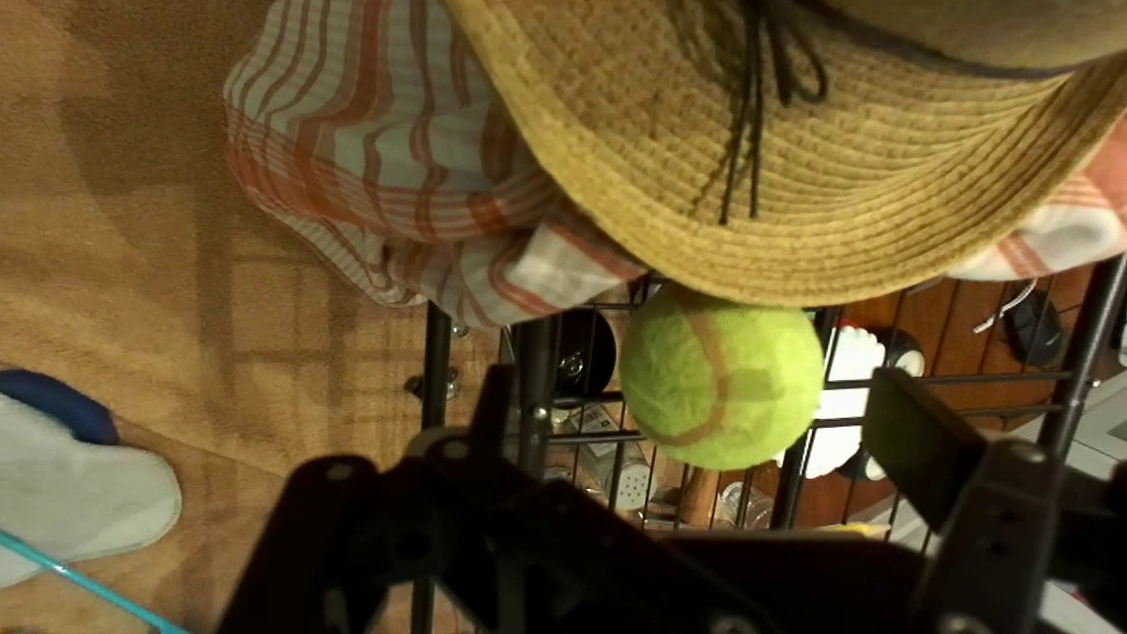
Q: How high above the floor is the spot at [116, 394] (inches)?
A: approximately 0.7 in
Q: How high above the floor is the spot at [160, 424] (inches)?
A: approximately 0.6 in
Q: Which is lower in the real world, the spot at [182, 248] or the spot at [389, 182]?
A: the spot at [182, 248]
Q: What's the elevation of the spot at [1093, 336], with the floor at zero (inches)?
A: approximately 12.2 in
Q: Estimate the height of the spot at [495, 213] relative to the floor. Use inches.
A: approximately 13.0 in
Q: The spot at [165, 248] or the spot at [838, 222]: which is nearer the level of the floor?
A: the spot at [165, 248]
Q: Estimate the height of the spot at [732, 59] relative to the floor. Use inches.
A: approximately 13.8 in
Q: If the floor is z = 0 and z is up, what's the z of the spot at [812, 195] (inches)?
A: approximately 13.7 in
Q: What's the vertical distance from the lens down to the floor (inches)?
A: approximately 19.8 in
